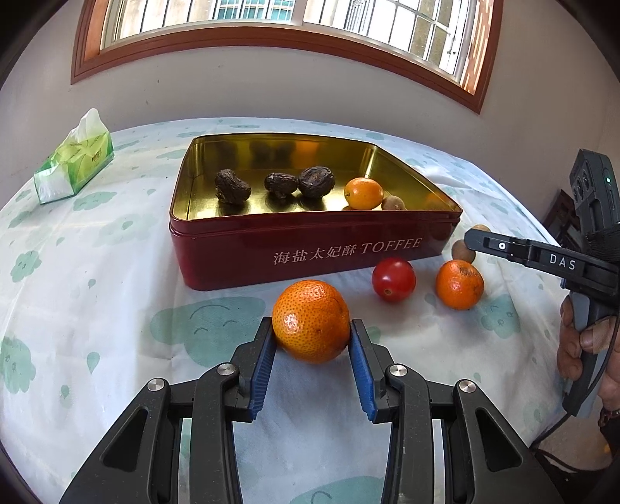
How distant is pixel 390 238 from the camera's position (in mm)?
164

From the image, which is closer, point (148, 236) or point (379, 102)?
point (148, 236)

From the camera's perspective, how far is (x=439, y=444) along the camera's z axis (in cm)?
8.8

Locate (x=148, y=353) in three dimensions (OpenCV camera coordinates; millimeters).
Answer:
(-88, 49, 100)

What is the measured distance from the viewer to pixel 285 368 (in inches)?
4.50

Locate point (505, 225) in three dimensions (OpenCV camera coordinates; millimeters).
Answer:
(367, -69, 336)

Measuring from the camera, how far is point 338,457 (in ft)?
0.27

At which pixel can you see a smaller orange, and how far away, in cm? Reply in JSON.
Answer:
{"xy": [459, 284], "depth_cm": 14.8}

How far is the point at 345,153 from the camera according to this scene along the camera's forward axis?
292 mm

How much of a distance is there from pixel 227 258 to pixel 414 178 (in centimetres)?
21.7

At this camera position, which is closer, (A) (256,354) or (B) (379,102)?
(A) (256,354)

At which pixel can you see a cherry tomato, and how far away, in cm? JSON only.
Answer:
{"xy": [393, 279], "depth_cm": 14.4}

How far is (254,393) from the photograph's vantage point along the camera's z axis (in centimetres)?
6.9

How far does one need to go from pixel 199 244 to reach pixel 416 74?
0.86 m

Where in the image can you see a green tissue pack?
[76, 163]

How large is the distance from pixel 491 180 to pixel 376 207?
632 millimetres

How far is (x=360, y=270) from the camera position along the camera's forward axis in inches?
6.95

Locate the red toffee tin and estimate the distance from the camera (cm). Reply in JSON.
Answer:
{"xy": [310, 248], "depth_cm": 14.4}

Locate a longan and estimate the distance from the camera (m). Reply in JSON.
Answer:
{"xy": [393, 202], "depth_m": 0.227}

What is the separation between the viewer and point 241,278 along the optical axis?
5.56 inches

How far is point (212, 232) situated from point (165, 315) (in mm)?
59

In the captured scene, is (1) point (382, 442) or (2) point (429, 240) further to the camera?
(2) point (429, 240)
